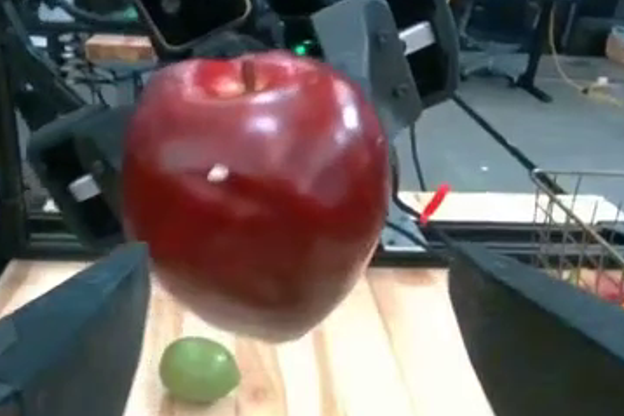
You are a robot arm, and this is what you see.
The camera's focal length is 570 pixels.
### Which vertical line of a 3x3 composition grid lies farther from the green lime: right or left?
Right.

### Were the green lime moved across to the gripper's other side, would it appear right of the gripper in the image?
Yes.

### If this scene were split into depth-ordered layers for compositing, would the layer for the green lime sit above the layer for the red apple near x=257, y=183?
No.

